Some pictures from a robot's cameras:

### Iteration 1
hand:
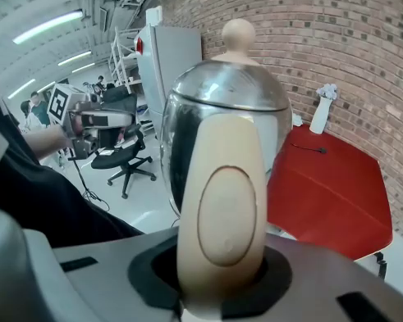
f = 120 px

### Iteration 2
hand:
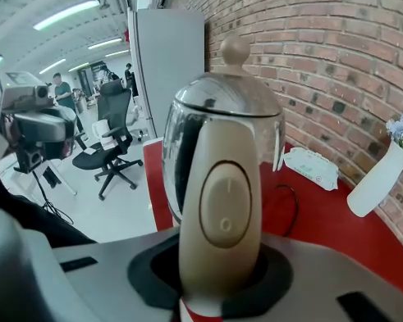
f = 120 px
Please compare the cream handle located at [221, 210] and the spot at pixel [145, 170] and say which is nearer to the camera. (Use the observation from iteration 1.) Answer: cream handle located at [221, 210]
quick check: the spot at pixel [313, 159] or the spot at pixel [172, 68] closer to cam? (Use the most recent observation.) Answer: spot at pixel [313, 159]
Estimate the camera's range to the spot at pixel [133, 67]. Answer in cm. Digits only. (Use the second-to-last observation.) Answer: 229.2
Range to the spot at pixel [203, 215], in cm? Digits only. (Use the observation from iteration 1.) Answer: 6.1
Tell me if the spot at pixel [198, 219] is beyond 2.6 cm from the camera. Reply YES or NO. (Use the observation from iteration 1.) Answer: YES.
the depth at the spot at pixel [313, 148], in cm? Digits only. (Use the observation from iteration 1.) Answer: 50.5
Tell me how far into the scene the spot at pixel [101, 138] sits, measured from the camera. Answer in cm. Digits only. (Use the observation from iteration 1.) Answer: 24.6
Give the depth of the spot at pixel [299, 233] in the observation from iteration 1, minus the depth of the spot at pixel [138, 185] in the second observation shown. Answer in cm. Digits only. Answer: -80.6
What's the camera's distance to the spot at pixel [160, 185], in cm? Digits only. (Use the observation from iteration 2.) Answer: 34.5
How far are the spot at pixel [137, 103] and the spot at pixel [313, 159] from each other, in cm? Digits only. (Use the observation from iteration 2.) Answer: 417.5
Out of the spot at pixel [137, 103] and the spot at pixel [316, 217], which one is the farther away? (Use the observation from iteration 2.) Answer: spot at pixel [137, 103]
